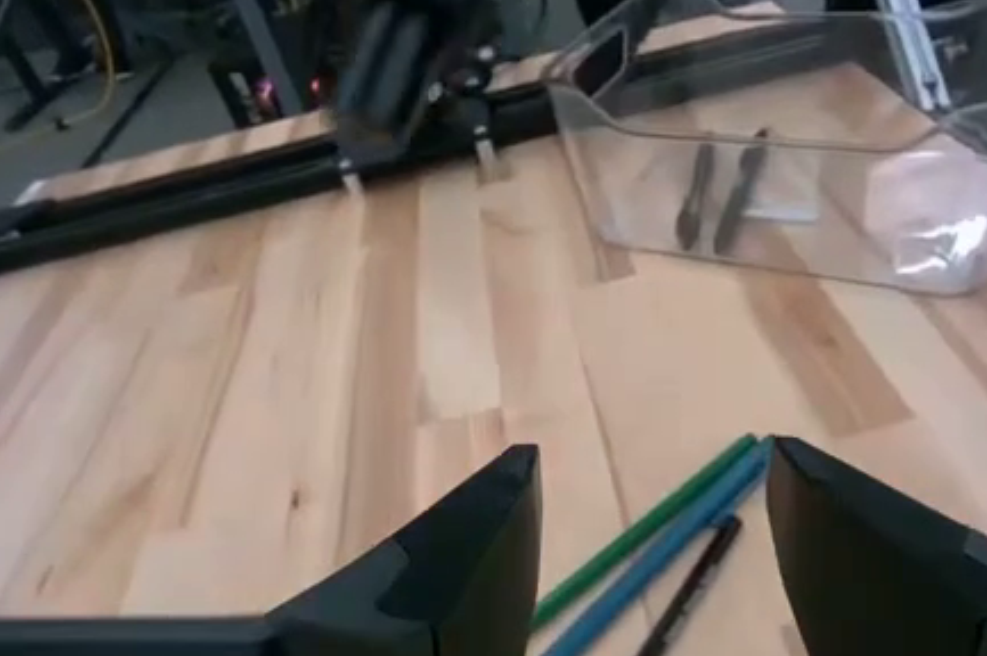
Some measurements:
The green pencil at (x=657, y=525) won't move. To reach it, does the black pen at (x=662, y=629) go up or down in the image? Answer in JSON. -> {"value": "up"}
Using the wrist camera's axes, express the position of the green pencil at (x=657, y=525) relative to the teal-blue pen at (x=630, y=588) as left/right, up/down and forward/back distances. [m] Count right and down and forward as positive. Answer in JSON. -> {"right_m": 0.01, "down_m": -0.02, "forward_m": 0.02}
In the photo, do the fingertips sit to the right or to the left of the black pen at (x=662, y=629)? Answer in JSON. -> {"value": "left"}
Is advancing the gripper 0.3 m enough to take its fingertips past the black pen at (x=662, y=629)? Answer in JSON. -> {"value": true}
